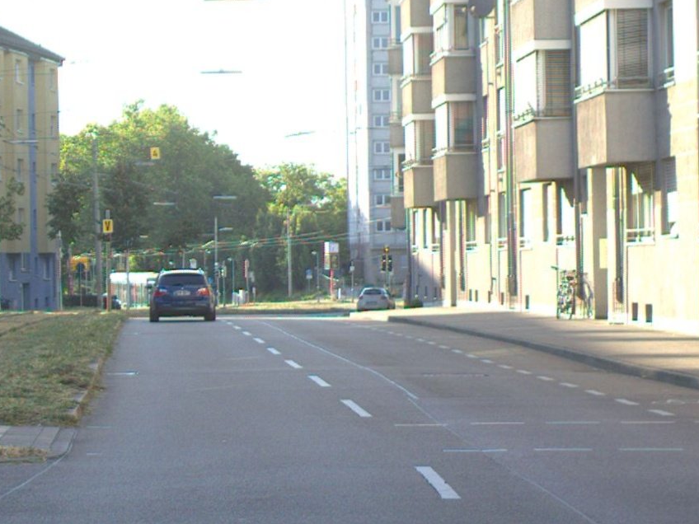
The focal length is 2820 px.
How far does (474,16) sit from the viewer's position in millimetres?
79218

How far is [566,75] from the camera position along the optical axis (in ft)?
198

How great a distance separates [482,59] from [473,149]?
2.50m

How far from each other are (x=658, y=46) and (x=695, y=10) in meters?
1.07

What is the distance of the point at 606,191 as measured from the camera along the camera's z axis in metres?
59.5

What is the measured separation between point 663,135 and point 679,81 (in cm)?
100

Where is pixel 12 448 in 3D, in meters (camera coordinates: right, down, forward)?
(-2.54, 1.40, 21.20)

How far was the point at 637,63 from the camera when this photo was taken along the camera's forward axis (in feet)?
166

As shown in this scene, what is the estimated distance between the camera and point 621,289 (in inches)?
2287

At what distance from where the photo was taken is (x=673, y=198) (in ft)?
171

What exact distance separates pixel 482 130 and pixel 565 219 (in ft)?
43.0

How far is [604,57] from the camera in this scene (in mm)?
59817

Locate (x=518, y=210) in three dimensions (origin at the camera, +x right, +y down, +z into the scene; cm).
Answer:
(448, -137, 7544)

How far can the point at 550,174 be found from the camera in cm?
6187

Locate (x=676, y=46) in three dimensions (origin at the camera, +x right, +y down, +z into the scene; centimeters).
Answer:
(582, -382, 5072)

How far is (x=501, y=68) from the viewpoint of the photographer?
3095 inches

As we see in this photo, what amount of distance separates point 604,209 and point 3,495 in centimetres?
4256

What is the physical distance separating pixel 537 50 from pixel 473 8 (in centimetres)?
856
